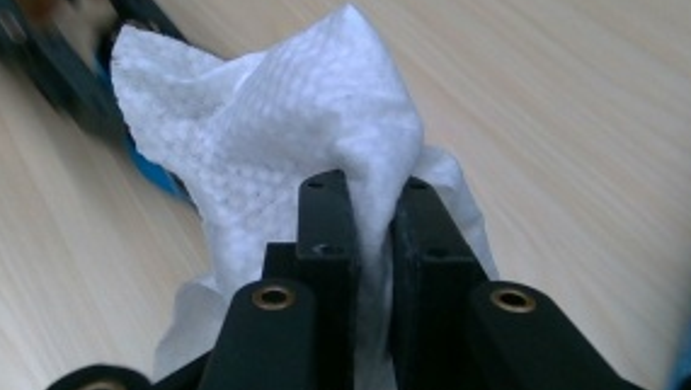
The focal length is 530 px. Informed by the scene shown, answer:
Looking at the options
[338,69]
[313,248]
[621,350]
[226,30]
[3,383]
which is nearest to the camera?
[313,248]

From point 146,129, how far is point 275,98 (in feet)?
0.135

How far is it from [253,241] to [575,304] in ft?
0.479

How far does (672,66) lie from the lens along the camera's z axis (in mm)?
283

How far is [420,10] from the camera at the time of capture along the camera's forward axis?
0.295m

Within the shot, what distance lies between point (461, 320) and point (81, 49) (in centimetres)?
25.5

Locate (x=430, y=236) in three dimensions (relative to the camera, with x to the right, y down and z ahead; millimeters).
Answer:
(13, 6, 80)

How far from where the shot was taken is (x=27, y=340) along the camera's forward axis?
0.177 meters

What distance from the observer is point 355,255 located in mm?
77

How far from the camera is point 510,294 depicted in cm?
7.1

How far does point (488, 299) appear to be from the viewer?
0.070 metres

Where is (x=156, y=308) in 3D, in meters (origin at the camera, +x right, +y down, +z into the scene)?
(-0.069, 0.041, 0.188)

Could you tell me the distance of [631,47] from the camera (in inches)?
11.41

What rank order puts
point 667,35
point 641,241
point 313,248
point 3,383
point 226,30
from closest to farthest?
1. point 313,248
2. point 3,383
3. point 641,241
4. point 226,30
5. point 667,35

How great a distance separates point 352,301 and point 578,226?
17.4cm

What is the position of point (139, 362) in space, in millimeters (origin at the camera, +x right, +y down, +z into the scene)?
(-71, 57, 177)

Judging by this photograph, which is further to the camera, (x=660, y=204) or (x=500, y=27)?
(x=500, y=27)

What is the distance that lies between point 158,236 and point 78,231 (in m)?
0.032

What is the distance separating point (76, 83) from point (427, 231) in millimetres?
138

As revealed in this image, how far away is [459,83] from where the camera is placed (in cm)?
26.5

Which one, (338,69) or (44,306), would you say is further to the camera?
(44,306)

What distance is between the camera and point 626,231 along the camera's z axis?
222 millimetres

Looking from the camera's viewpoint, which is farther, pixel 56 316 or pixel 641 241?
pixel 641 241
